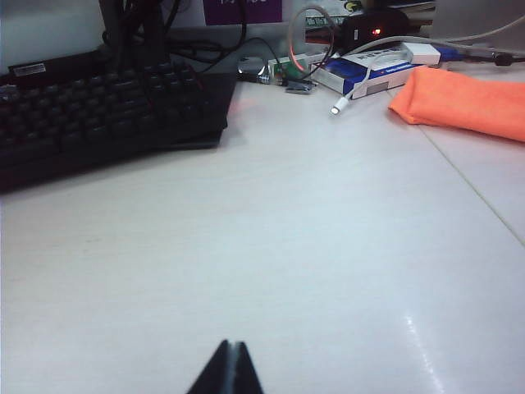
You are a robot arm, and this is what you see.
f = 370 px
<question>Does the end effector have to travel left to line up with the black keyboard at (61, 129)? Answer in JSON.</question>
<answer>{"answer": true}</answer>
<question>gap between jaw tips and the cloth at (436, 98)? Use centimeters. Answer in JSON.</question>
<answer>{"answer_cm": 43.4}</answer>
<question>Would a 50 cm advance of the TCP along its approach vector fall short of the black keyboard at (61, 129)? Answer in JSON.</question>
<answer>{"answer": false}</answer>
